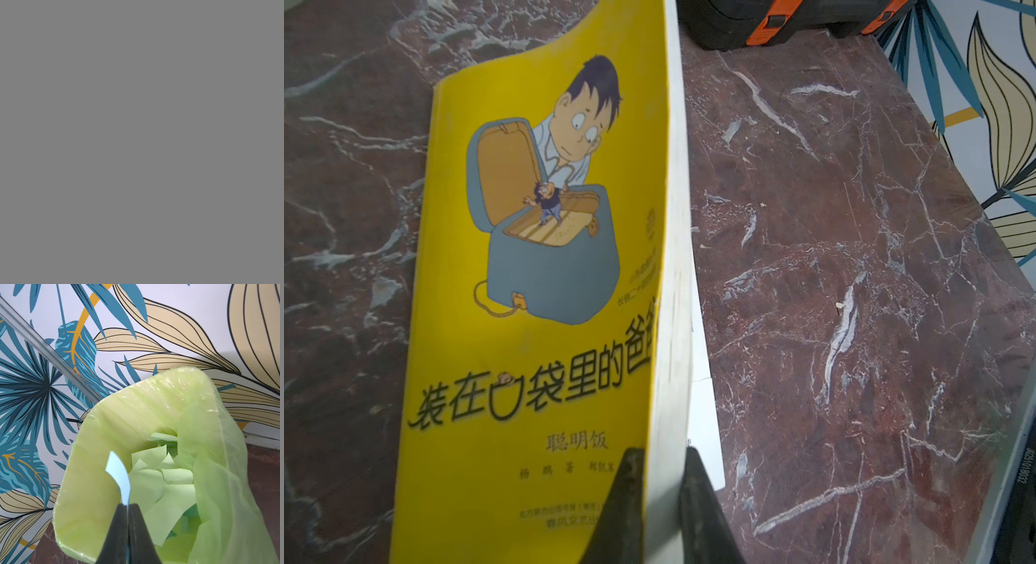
Question: So how far away from us is the green-lined bin at pixel 88,477 in this picture?
Answer: 25 cm

Question: how far is it the point at 275,352 to the green-lined bin at pixel 88,477
Answer: 31 cm

Question: Checking: how far is the point at 211,406 from my camera right now?
Answer: 15 cm

Question: Let me know how far beyond the point at 104,448 the point at 19,371 sits along the viewing direction.
Answer: 18 cm

Question: When you look at this picture and think about how far things are from the camera, which would you say is nearer, the point at 3,490 or the point at 275,352?
Answer: The point at 275,352

Question: From the point at 3,490, how far is the point at 19,371?
Answer: 37 cm

